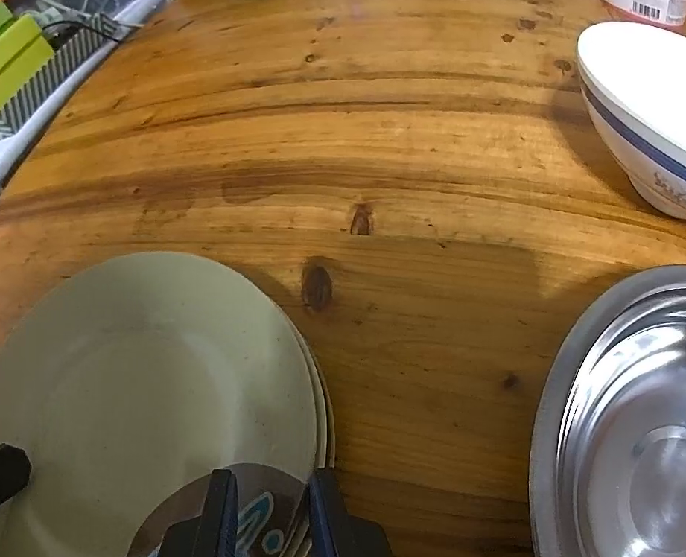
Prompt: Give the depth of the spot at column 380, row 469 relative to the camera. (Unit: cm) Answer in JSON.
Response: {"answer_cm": 14}

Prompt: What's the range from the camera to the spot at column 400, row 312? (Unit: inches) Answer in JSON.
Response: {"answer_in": 7}

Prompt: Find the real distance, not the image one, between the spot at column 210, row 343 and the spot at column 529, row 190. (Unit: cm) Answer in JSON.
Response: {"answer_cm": 15}

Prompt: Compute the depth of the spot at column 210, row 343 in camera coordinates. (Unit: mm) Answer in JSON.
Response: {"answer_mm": 154}

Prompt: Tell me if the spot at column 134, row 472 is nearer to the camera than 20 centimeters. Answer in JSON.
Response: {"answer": true}

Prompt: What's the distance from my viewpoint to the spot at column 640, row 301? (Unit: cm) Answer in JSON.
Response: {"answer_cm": 12}

